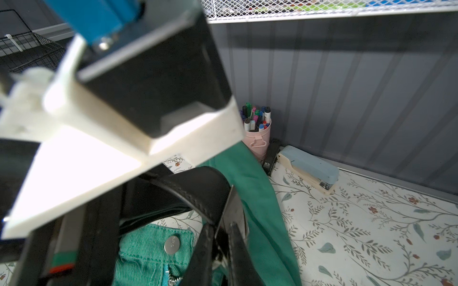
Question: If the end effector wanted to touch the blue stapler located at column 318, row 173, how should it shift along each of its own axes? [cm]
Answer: Right 22.8 cm; down 14.9 cm; forward 24.9 cm.

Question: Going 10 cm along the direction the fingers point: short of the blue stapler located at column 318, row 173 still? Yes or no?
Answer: Yes.

